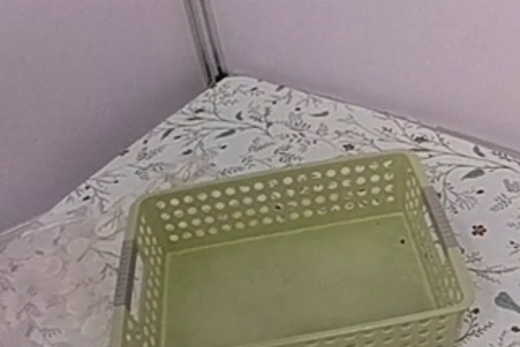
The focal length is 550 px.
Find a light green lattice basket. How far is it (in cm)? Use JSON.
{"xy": [297, 276], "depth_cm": 56.1}
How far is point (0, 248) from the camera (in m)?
0.661
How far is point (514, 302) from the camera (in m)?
0.504
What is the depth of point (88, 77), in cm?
73.2
